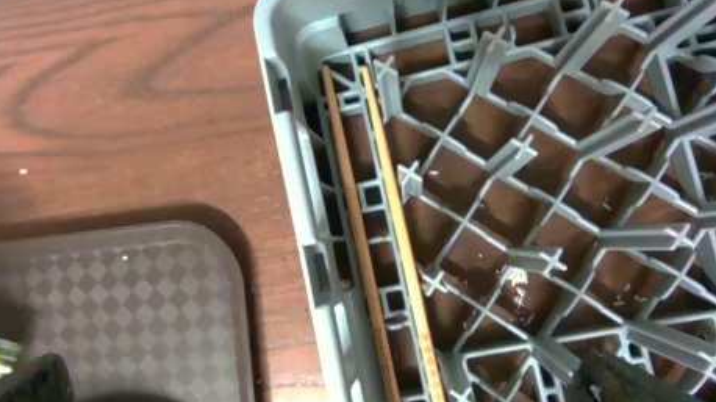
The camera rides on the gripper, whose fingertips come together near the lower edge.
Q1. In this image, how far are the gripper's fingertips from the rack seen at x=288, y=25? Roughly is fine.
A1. 223 mm

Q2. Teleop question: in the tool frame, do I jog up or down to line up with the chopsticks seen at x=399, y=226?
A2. Down

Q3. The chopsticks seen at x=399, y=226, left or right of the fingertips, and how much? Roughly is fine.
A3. Right: 51 mm

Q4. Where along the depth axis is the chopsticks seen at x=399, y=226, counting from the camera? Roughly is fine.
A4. 307 mm

